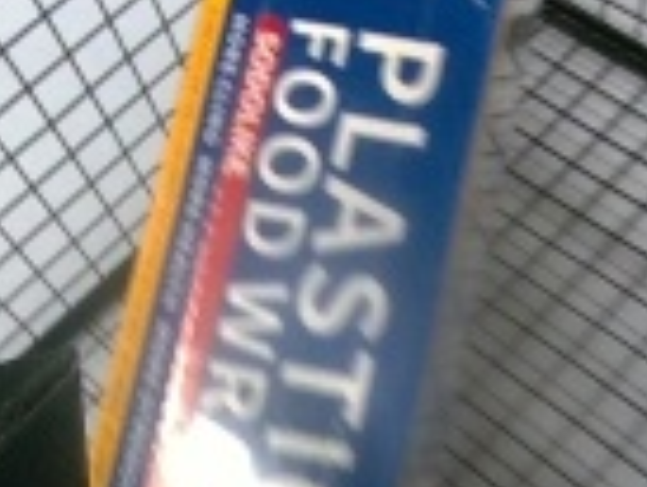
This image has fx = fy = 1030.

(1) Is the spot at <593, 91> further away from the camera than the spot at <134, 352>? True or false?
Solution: True
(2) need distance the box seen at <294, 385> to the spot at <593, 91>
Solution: distance from the box seen at <294, 385> to the spot at <593, 91> is roughly 18.1cm
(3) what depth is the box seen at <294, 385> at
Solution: The image puts the box seen at <294, 385> at a depth of 15.7cm.
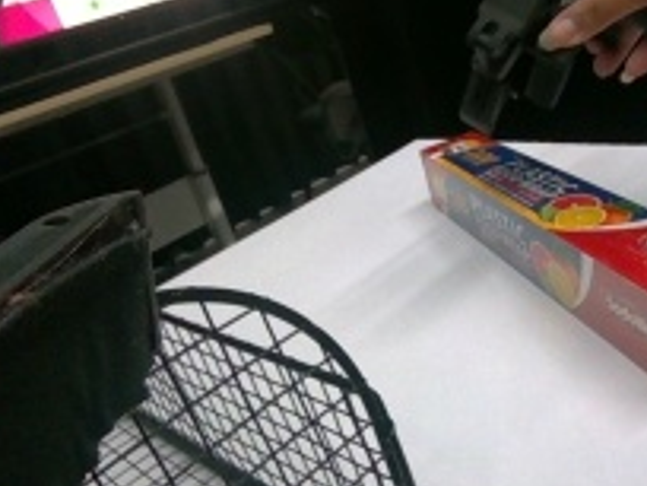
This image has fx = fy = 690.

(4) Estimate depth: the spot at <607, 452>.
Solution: The spot at <607, 452> is at a depth of 28.4cm.
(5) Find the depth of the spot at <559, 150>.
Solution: The image puts the spot at <559, 150> at a depth of 63.5cm.
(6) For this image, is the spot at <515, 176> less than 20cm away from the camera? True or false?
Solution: False
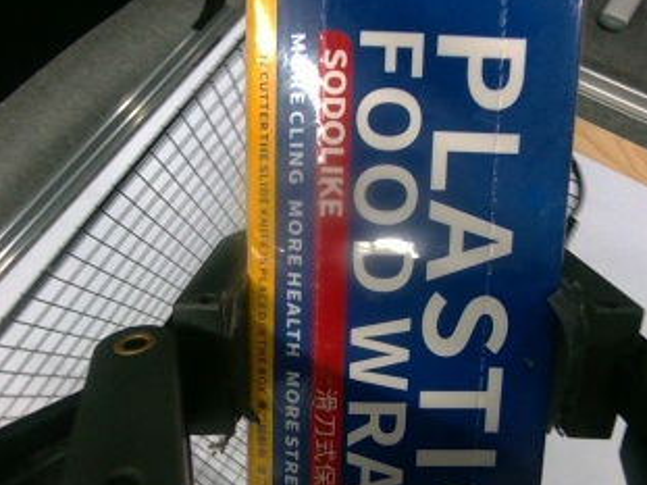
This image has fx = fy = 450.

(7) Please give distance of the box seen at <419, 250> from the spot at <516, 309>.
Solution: In the real scene, the box seen at <419, 250> and the spot at <516, 309> are separated by 1.8cm, point to point.
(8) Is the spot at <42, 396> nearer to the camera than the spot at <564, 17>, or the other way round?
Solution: Between the spot at <564, 17> and the spot at <42, 396>, the lens is nearest to the spot at <564, 17>.
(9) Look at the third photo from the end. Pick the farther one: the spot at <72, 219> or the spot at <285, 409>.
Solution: Between the spot at <72, 219> and the spot at <285, 409>, the one lying at greater depth is the spot at <72, 219>.
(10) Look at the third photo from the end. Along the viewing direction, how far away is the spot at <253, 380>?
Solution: The spot at <253, 380> has a depth from the camera of 15.8cm.
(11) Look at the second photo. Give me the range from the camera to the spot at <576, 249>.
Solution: The spot at <576, 249> appears at a camera distance of 34.4cm.
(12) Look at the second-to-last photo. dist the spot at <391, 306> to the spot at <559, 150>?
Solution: In the real scene, the spot at <391, 306> and the spot at <559, 150> are separated by 28.2cm, point to point.
